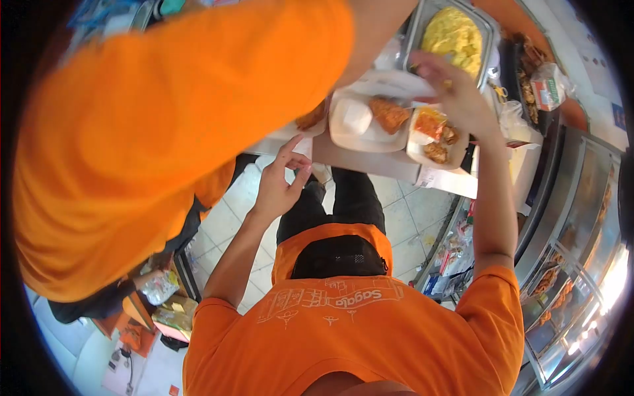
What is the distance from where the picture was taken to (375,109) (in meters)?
0.407

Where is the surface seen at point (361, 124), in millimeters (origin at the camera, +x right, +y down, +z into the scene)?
(82, -163, 421)

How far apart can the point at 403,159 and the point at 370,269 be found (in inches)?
11.15

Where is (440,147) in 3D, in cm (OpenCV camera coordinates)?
(31.5, -13.8, 47.2)

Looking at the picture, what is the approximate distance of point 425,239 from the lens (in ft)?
5.278

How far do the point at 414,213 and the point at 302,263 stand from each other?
1.293 meters

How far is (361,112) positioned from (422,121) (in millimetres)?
147

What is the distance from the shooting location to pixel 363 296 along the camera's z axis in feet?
0.904

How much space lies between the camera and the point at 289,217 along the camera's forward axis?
27.99 inches

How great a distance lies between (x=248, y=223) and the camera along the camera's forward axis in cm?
36.2

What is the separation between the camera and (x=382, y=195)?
1.456m

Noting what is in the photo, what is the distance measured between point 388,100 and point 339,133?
157 mm

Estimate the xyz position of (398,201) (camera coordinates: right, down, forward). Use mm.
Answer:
(563, 23, 1469)

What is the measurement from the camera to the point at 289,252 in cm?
53.9

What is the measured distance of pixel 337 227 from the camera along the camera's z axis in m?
0.578

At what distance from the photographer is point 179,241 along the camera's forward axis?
1.295ft

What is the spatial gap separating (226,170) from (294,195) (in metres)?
0.263
